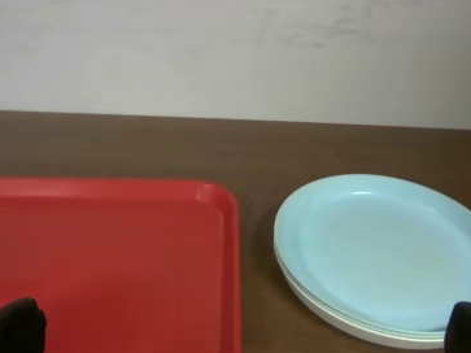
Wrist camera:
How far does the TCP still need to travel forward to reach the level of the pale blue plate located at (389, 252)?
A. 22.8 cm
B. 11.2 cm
A.
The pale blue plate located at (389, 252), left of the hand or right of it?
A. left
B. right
B.
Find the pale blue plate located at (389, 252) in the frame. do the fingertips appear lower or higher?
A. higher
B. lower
B.
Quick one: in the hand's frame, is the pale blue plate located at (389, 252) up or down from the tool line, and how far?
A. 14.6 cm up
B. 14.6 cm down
B.
